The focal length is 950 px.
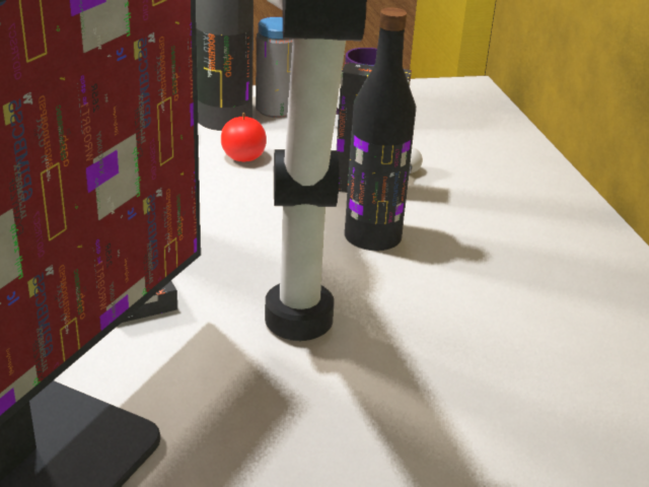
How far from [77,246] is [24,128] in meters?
0.137

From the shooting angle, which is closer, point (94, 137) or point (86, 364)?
point (94, 137)

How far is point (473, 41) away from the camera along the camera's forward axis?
93.84 inches

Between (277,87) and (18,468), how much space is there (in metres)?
0.801

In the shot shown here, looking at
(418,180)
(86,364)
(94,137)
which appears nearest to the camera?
(94,137)

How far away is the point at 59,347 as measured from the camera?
852mm

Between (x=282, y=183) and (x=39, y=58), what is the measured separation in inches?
11.66

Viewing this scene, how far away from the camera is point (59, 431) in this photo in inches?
35.54

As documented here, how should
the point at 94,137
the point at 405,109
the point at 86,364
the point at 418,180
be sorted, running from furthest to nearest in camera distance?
1. the point at 418,180
2. the point at 405,109
3. the point at 86,364
4. the point at 94,137

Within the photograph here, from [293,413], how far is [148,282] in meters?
0.196

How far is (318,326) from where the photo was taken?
1.043 m

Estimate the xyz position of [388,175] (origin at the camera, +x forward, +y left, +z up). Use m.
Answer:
(1.155, -0.078, 0.083)

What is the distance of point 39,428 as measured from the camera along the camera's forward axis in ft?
2.969

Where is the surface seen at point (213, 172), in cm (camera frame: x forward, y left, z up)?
(136.4, 15.9, 10.1)

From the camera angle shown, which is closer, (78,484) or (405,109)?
(78,484)

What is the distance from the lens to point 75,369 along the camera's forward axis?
3.257ft

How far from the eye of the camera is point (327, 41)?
0.777 metres

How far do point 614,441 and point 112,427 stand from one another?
0.492 metres

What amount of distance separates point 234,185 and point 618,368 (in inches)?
22.99

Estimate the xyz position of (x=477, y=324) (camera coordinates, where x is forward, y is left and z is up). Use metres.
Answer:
(1.092, -0.176, -0.093)

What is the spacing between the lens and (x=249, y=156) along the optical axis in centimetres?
137.3

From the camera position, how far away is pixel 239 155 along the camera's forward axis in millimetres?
1369
